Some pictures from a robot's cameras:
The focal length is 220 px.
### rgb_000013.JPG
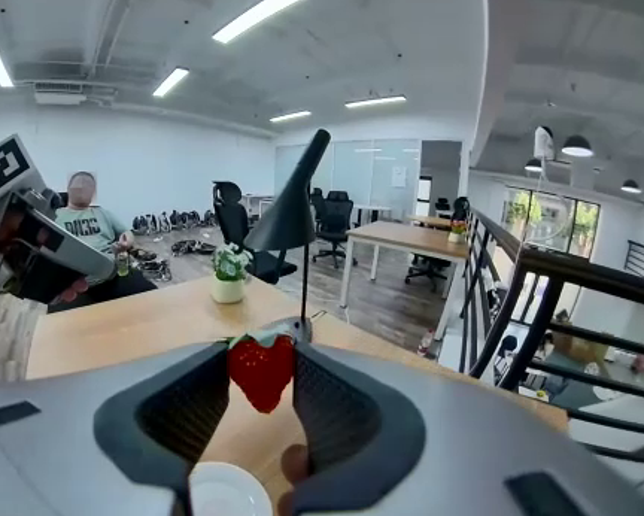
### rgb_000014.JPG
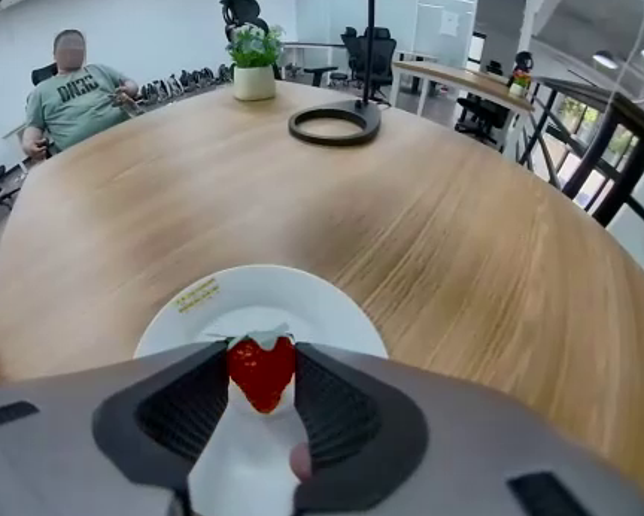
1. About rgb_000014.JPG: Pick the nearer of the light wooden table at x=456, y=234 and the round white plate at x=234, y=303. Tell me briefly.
The round white plate, I think.
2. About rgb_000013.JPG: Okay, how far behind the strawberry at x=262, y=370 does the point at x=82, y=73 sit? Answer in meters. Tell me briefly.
Close to 1.61 m.
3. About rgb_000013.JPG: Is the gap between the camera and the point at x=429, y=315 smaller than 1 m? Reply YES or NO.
NO.
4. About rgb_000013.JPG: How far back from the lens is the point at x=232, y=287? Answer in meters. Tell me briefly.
Maybe 0.68 m.
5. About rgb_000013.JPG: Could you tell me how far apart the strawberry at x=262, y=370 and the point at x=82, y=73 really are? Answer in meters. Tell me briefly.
roughly 5.45 m
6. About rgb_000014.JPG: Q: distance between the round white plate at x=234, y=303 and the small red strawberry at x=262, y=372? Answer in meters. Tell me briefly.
0.05 m
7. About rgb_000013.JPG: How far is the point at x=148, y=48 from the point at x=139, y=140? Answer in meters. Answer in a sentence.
It comes to 2.06 m.
